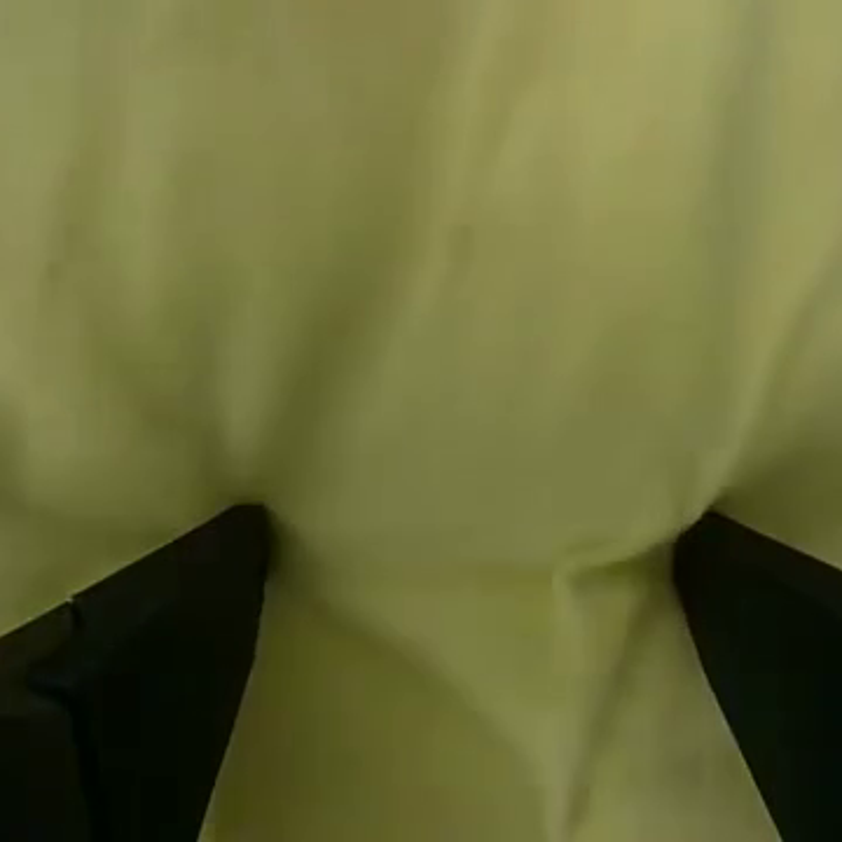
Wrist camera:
The distance from the fingertips to the shirt seen at (471, 279) is 4.0 cm.
